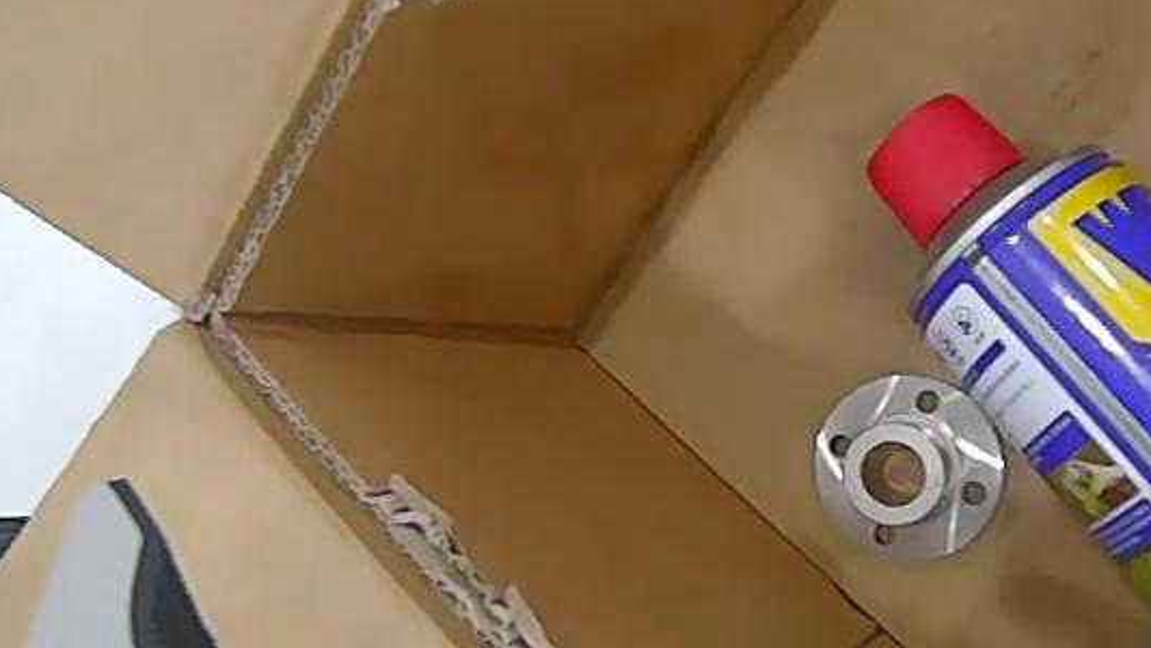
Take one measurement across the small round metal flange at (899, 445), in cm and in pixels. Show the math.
Physical size ~ 5.6 cm
Opposite edges: (868, 383), (953, 553)
Size in the image = sqrt((953 - 868)**2 + (553 - 383)**2) = 190 px
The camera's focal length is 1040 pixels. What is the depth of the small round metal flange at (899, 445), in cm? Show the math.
Distance from the camera = focal length * physical size / size in the image = 1040 * 5.6 / 190 = 30.7 cm
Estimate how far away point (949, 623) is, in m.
0.310
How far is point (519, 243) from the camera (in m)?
0.295
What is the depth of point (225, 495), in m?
0.223
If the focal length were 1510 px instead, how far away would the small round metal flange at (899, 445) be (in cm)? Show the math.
Distance from the camera = focal length * physical size / size in the image = 1510 * 5.6 / 190 = 44.5 cm
